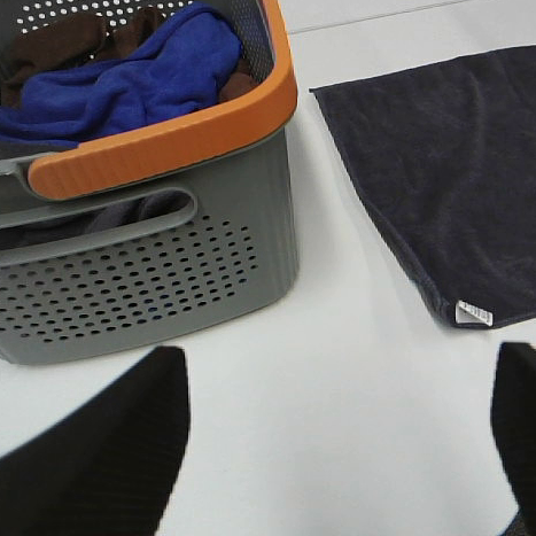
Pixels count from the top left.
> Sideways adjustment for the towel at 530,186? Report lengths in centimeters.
That's 18.0 cm to the right.
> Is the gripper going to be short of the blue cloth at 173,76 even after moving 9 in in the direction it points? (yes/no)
yes
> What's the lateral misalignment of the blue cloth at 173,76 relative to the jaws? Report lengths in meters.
0.140 m to the left or so.
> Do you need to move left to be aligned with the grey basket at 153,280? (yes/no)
yes
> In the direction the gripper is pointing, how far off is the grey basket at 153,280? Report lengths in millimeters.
That'd be 229 mm.
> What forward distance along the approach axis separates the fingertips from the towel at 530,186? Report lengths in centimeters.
About 39.3 cm along the axis.
